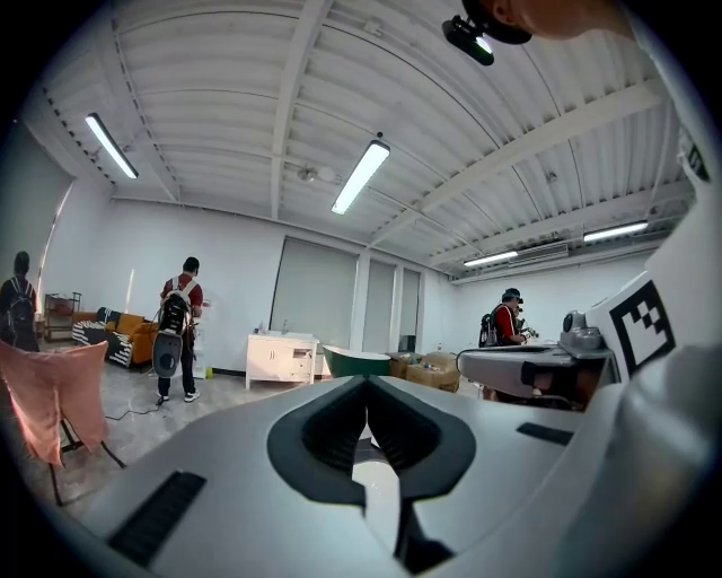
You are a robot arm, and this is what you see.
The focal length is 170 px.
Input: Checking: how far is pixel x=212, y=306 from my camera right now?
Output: Roughly 2.188 metres.
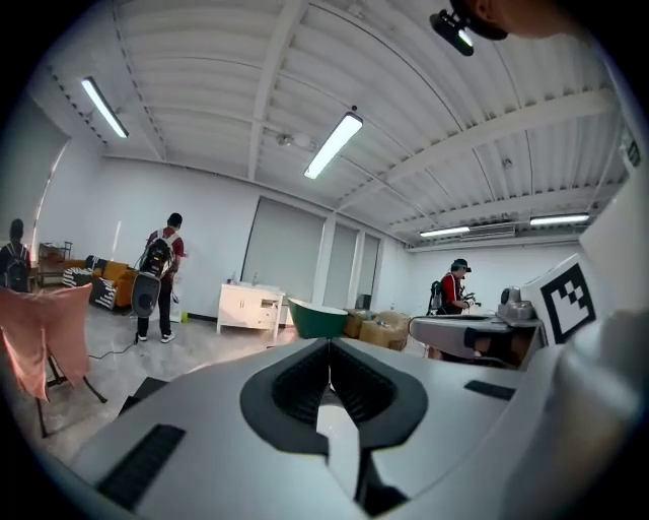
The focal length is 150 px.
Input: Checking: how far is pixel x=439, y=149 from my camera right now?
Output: Roughly 1.301 metres.
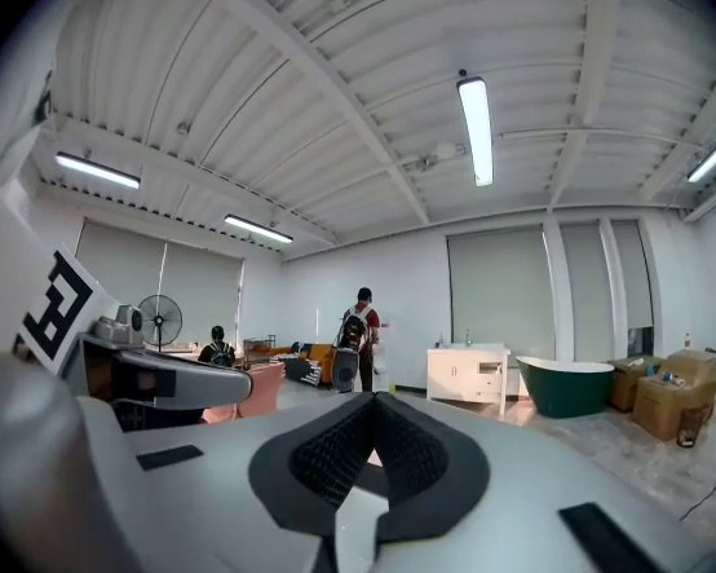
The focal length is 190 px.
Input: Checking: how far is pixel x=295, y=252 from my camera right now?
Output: Roughly 4.824 metres.
